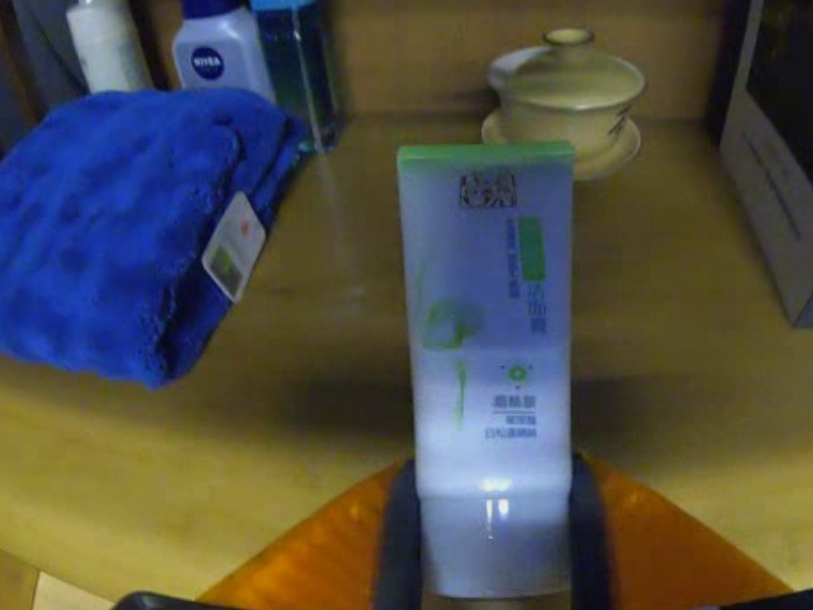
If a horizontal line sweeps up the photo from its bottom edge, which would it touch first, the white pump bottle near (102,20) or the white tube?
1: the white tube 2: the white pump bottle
1
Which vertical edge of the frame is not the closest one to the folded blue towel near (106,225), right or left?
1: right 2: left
1
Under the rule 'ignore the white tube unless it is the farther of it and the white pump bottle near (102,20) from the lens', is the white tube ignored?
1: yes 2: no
1
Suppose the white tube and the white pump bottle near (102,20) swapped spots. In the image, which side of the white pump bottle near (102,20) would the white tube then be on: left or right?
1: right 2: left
2
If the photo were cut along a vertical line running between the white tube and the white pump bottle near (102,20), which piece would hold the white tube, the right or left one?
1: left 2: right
2
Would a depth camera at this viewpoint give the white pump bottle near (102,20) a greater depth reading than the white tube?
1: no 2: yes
2
